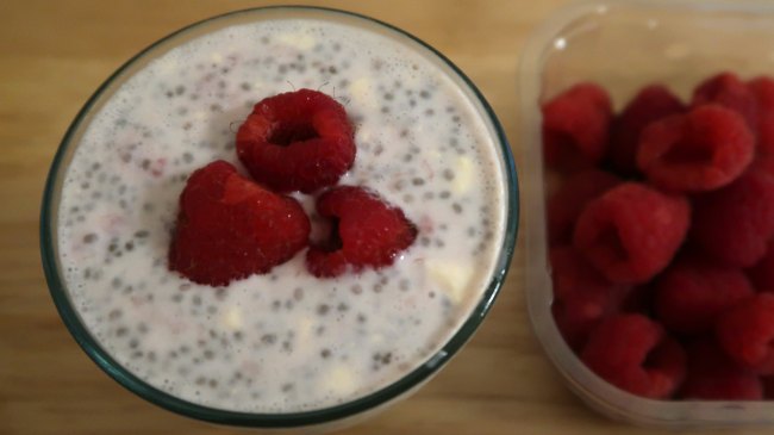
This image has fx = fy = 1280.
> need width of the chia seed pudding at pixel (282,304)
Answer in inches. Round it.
Around 3 in, I'd say.
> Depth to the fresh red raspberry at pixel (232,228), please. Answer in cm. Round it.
Approximately 21 cm.
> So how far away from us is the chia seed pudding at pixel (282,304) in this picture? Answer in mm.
That's 218 mm.
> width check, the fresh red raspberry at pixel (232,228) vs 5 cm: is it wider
No
